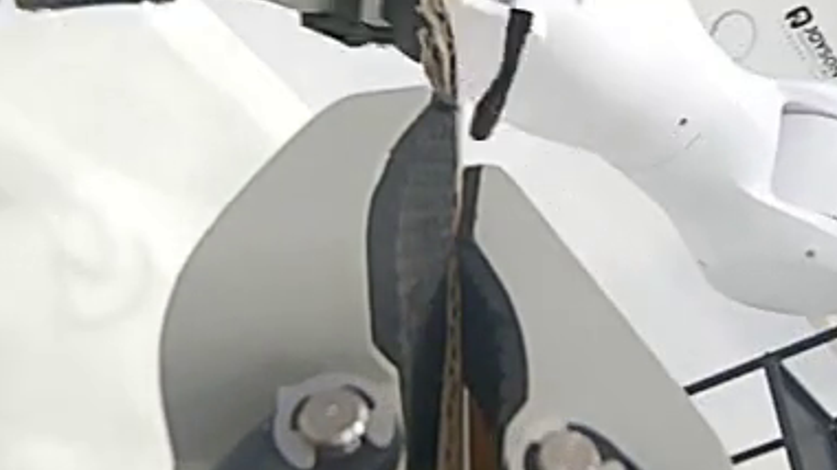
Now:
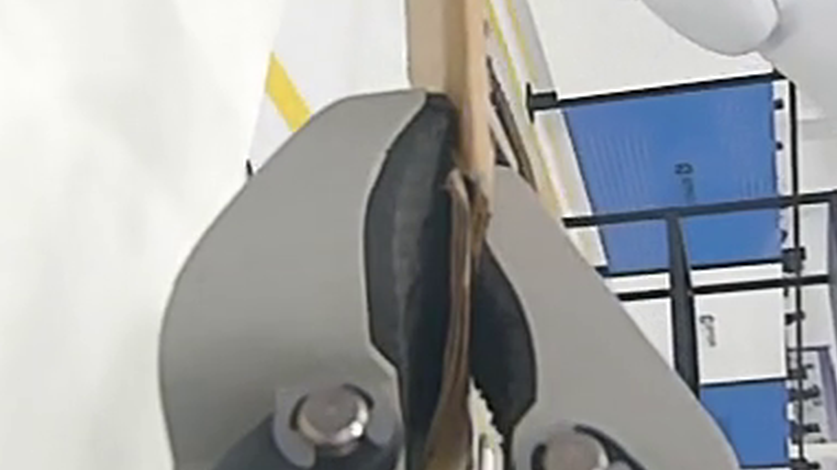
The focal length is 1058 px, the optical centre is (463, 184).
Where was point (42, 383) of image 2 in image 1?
out of view
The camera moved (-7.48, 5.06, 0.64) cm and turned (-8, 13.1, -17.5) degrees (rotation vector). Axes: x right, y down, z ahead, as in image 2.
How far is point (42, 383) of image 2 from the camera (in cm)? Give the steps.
Same point in image 1: out of view, so can't triangulate
Estimated depth ≈ 41.9 cm
